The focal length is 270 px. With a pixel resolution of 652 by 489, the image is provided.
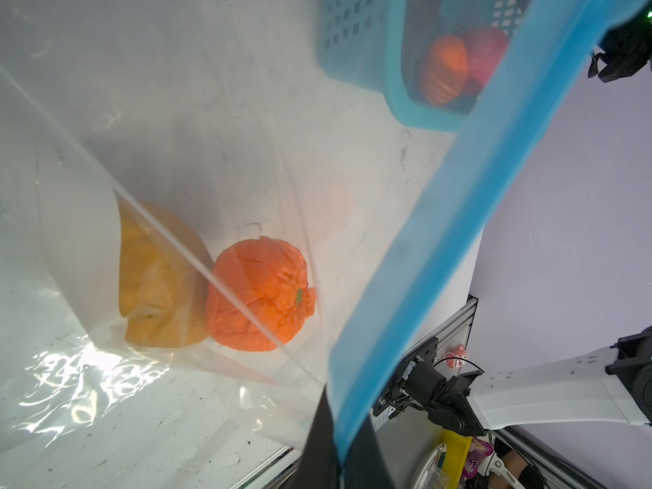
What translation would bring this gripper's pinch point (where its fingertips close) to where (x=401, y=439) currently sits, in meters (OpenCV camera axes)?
(0.165, 0.357, 0.513)

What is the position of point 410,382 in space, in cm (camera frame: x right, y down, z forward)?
(15.5, 23.3, 49.2)

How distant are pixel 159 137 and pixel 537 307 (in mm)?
768

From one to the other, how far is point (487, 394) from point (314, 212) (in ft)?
1.090

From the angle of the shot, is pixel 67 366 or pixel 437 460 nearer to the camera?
pixel 67 366

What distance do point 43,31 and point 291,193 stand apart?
6.26 inches

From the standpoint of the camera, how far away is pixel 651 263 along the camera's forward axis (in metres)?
0.459

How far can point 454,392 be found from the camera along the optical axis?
42.4 centimetres

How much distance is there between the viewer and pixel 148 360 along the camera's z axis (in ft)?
0.696

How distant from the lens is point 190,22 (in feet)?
0.560

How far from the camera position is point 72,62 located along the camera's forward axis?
0.147 metres

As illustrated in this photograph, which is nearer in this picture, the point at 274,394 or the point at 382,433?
the point at 274,394

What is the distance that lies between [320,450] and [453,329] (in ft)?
2.213

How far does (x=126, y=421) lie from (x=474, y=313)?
752mm

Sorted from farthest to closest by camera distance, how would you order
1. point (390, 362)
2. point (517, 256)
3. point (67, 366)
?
point (517, 256)
point (67, 366)
point (390, 362)

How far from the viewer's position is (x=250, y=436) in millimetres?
303

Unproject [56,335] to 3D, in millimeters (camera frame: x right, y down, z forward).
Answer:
(-159, 50, 175)

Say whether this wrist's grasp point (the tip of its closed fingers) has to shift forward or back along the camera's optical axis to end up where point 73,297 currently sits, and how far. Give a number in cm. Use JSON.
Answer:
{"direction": "forward", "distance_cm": 8.0}

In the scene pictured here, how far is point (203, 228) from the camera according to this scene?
0.210m

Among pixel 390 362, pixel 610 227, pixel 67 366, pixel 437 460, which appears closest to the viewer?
pixel 390 362

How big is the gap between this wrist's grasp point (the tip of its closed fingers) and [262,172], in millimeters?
178

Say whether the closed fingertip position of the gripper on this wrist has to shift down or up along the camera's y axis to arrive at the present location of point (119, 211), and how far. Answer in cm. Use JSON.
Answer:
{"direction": "up", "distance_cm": 6.9}

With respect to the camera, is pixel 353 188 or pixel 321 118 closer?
pixel 321 118

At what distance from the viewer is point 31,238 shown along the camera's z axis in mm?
156

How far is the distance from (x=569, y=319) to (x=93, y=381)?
792 millimetres

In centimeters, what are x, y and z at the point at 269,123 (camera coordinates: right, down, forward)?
(-4.4, -8.9, 21.9)

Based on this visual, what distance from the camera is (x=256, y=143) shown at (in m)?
0.217
